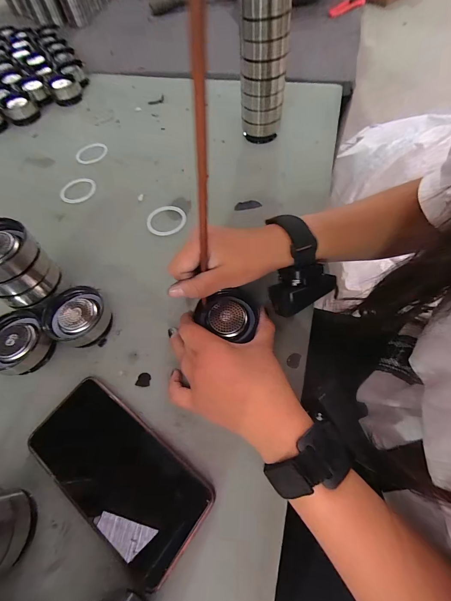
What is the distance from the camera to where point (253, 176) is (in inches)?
16.62

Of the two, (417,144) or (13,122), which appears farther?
(13,122)

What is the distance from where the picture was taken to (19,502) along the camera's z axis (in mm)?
225

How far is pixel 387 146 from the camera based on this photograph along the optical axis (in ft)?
1.787

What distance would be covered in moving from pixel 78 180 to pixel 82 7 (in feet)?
2.303

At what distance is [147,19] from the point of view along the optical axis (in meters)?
0.761

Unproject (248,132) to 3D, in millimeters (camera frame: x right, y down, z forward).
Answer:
(37, -274, 447)

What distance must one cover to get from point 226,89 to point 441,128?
1.316 ft

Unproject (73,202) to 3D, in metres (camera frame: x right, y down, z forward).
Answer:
(-0.234, -0.151, 0.424)

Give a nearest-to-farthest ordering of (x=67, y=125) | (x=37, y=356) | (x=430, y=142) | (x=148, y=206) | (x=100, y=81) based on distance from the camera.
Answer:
(x=37, y=356) → (x=148, y=206) → (x=430, y=142) → (x=67, y=125) → (x=100, y=81)

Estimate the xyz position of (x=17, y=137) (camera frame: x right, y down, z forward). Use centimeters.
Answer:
(-38.7, -30.4, 51.2)

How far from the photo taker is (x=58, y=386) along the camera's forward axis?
28.0cm

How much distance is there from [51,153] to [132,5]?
2.095 feet

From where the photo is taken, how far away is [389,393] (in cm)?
27.7

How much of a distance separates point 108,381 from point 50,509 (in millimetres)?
109

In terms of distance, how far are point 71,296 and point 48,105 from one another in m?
0.507

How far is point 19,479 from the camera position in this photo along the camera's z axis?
0.240m

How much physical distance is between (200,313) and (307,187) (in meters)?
0.264

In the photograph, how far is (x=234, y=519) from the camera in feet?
0.748

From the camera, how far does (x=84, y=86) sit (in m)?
0.582

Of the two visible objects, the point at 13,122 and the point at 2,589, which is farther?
the point at 13,122

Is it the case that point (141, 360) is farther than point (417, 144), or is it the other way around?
point (417, 144)

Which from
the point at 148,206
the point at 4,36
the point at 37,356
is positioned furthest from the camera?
the point at 4,36
